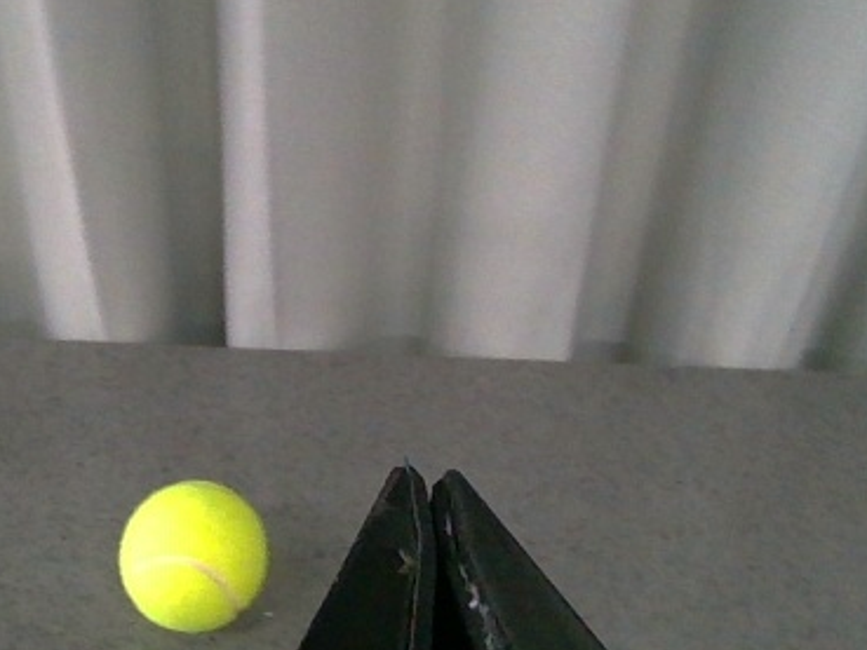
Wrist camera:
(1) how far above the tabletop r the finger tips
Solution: 0.29 m
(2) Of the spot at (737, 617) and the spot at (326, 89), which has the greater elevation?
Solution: the spot at (326, 89)
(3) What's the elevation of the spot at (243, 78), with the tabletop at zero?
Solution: 0.19 m
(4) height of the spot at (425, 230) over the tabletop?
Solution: 0.08 m
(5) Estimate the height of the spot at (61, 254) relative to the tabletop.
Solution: 0.07 m
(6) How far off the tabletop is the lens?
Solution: 0.36 m
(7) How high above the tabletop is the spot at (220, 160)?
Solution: 0.13 m
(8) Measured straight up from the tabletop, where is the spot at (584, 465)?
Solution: 0.00 m
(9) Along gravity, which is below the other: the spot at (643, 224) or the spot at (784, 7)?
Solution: the spot at (643, 224)
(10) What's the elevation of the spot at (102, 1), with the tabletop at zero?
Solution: 0.23 m
